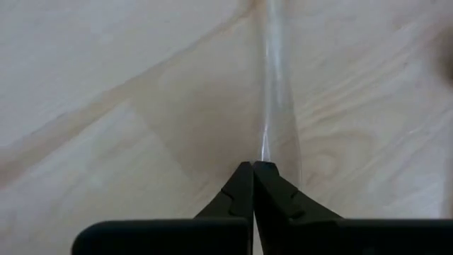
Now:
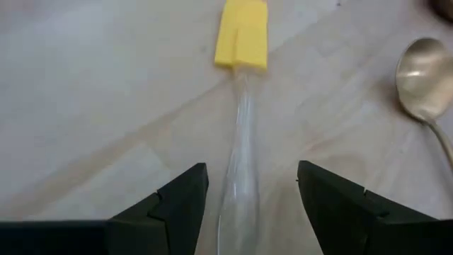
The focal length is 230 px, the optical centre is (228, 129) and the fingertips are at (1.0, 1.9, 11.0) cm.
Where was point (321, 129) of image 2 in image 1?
[339, 97]
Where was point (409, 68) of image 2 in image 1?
out of view
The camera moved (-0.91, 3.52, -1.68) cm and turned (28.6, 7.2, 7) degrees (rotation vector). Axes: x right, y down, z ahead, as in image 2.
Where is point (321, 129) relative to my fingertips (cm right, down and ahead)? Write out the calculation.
Same point in image 1: (339, 97)
Lens distortion: small
Without the rotation = (339, 97) rotated by (-28.6, -7.2, -7) degrees = (311, 202)
Shift in y = 202 − 129 = 73 px
Pixels from centre = 202 − 129 = 73 px
Depth = (focal length × move down − pixels from centre × move ahead) / shift = (230 × 3.52 − 73 × (-1.68)) / 73 = (809.6 − (-122.64)) / 73 = 932.24 / 73 = 12.8 cm
Right of the camera = (x − centre x) × depth / focal length = (321 − 228) × 12.8 / 230 = 5.2 cm
Down from the camera = (y − centre y) × depth / focal length = (129 − 129) × 12.8 / 230 = 0.0 cm
Offset = (right, down, depth) − fingertips = (5.2, 0.0, 12.8) − (1.0, 1.9, 11.0) = (4.2, -1.9, 1.8) cm
Would closing now pinch that exact spot? no
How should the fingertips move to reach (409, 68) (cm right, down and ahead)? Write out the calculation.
Same point in image 1: out of view, so can't triangulate
Estimated depth ≈ 14.2 cm
Right of the camera ≈ 11.4 cm
Down from the camera ≈ -3.8 cm
Offset = (right, down, depth) − fingertips = (11.4, -3.8, 14.2) − (1.0, 1.9, 11.0) = (10.4, -5.7, 3.2) cm
Would closing now pinch that exact spot? no
